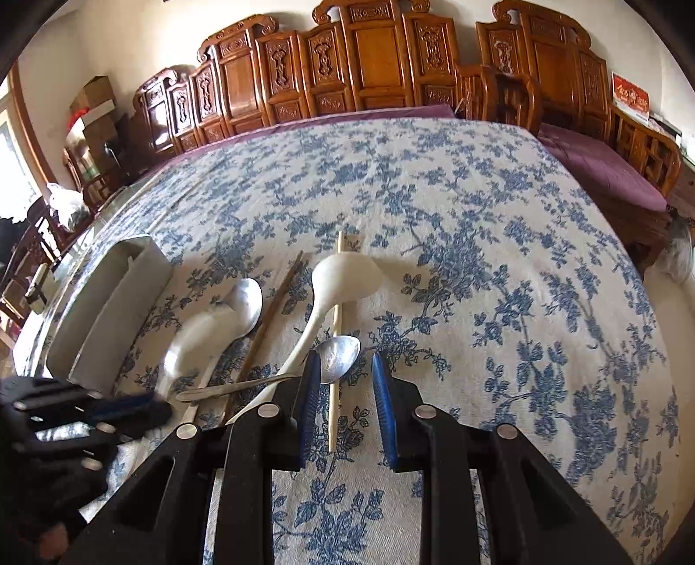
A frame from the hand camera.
**Please report the distance between the lens and the surface at <554, 371>. (in inches) Roughly is fine. Just the number.**
5

**Please report the distance between the lens and the surface at <203, 395>. (in inches) Roughly is fine. Just the number.**
7

**Please report the distance between the lens and the blue floral cloth near <501, 261>. (in inches) Roughly is fine. Just the number.**
8

**Please report the distance between the lens and the pale chopstick near <334, 392>. (in inches) Roughly is fine. Just the number.**
6

**Please report the distance between the lens and the surface at <450, 158>. (in inches) Roughly is fine. Just the number.**
14

**Please report the distance between the lens and the metal spoon near <337, 355>. (in inches) Roughly is fine. Just the number.**
7

